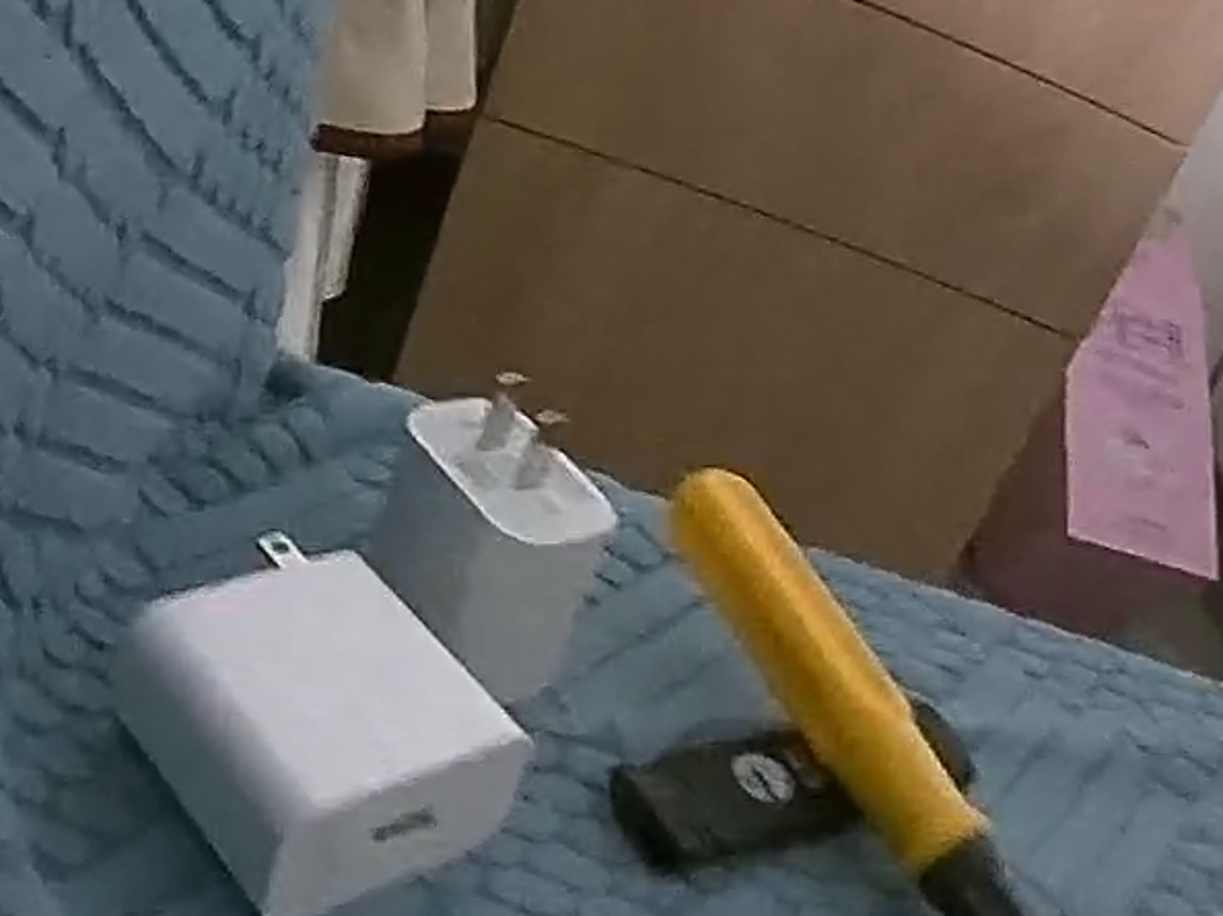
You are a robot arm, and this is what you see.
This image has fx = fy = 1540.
If you read the photo like a line of English text, does the white cube charger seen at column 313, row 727 come before or after the middle? Answer: Before
Pulling the white cube charger toward the side edge of the photo it's closest to: left or right? Answer: Left
